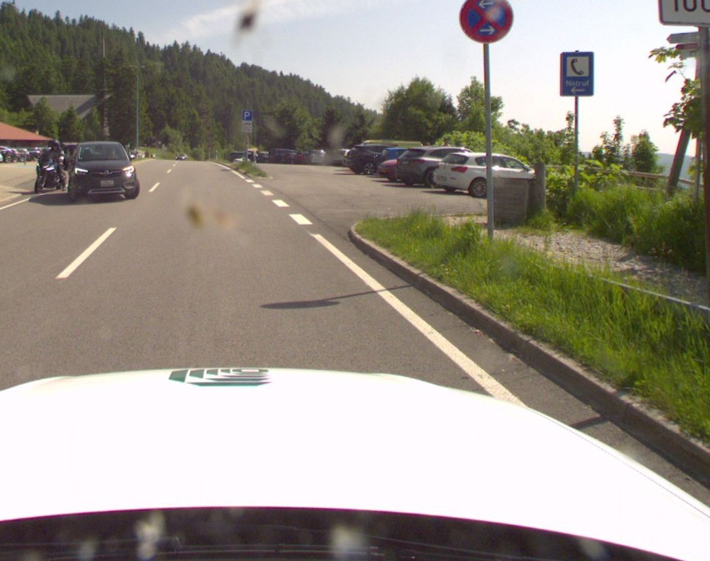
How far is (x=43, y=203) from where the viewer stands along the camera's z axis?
14548mm

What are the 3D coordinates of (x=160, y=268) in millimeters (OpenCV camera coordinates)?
(-2326, -86, 7070)

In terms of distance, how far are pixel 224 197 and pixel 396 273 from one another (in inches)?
380

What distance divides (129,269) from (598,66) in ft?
34.2

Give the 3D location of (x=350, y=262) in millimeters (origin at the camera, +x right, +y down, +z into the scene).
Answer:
(-119, -225, 7816)

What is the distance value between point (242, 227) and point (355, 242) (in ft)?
7.68

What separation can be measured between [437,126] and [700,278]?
173ft

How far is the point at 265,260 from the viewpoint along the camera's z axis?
779 centimetres

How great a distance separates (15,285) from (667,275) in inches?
291

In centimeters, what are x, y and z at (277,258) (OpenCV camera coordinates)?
(-105, -27, 797)

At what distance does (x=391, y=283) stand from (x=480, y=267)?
89 centimetres

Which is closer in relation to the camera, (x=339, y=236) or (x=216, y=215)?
(x=339, y=236)

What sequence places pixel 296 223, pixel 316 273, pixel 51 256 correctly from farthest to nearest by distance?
pixel 296 223 > pixel 51 256 > pixel 316 273

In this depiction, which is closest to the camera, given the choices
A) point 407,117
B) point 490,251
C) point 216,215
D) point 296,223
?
point 490,251

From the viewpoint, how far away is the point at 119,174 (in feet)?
48.8

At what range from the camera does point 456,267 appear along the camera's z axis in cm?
664

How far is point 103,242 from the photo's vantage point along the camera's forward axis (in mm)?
8841

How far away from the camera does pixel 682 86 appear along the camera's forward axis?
26.3 feet

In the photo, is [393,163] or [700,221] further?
[393,163]

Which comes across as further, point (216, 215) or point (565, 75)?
point (565, 75)

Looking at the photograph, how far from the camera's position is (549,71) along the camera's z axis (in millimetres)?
13229

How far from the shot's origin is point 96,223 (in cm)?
1086

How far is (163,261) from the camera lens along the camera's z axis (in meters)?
7.55
